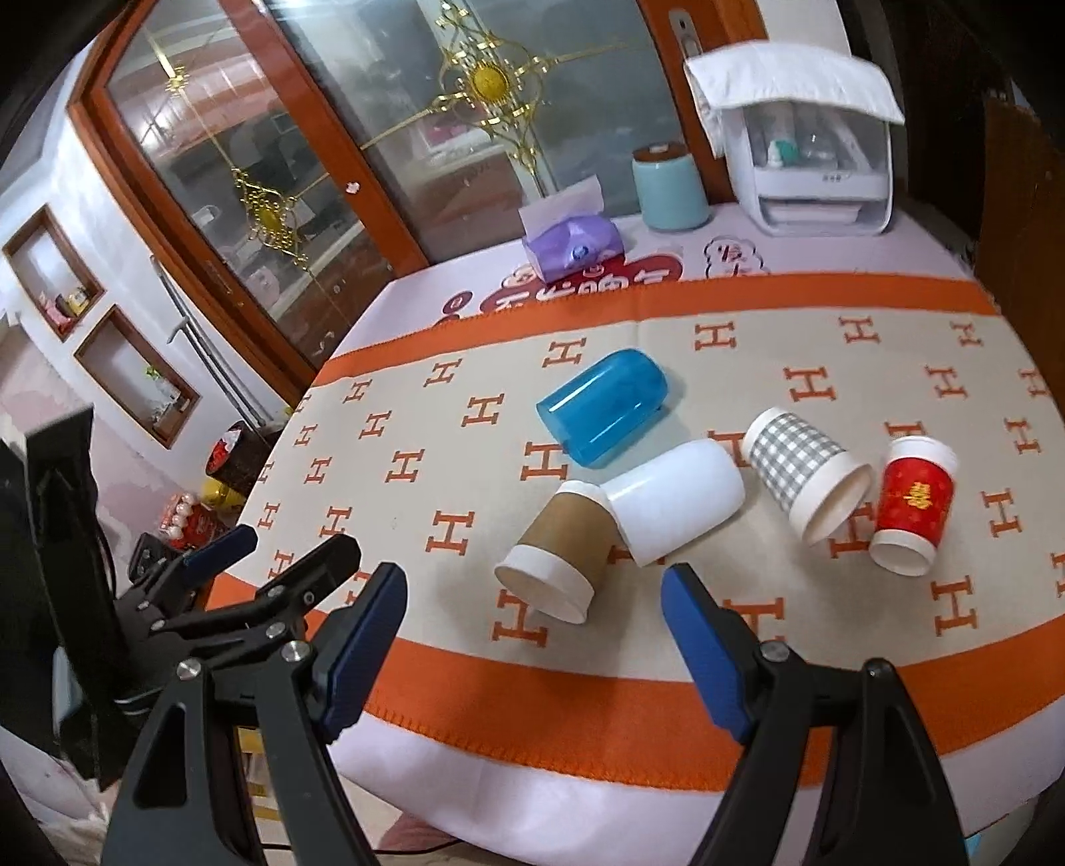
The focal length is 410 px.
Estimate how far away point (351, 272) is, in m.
1.02
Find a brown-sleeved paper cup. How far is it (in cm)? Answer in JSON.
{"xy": [552, 569], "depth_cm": 24.1}
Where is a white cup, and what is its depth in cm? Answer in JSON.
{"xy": [663, 503], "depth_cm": 25.4}
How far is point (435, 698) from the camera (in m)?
0.28
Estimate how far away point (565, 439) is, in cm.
34.1
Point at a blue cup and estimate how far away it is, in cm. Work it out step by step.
Location: (600, 410)
Opposite edges: (584, 371), (632, 440)
Size in pixels = sqrt((632 - 584)^2 + (440 - 371)^2) = 84 px
True size ≈ 7.2 cm
Depth = focal length * true size / size in pixels = 410 * 7.2 / 84 = 35.1 cm
